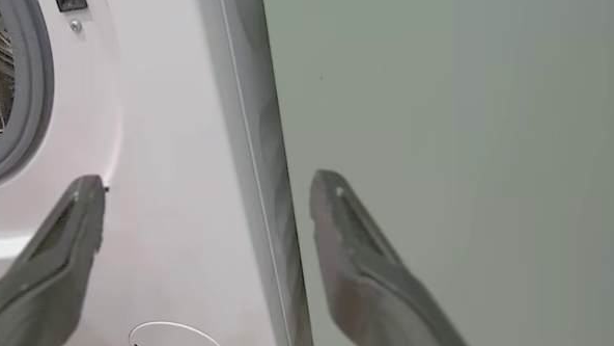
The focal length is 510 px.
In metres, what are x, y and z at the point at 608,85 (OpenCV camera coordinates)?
(0.181, -0.054, 0.343)

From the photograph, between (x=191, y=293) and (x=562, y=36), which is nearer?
(x=562, y=36)

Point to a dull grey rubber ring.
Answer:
(34, 76)

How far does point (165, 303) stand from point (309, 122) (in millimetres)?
258

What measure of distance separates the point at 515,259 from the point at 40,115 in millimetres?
395

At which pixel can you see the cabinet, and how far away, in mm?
(525, 44), 325 mm

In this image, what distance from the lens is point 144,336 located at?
542mm

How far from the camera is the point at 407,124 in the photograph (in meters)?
0.363

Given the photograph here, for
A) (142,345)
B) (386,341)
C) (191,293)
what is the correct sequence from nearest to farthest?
(386,341) → (191,293) → (142,345)

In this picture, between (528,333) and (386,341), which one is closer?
(386,341)

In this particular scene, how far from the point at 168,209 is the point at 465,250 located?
237 millimetres

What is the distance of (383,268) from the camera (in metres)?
0.083

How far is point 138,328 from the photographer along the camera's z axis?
0.535 m

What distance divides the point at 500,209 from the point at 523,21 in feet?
0.480

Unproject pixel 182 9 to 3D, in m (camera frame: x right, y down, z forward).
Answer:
(-0.078, -0.103, 0.307)

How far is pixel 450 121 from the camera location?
1.182ft

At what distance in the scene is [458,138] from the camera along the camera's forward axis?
370 millimetres

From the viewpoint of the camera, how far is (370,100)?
352 millimetres

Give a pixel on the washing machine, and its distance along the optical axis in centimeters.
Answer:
[183, 149], 37.8 centimeters

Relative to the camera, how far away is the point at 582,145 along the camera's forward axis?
0.370 meters
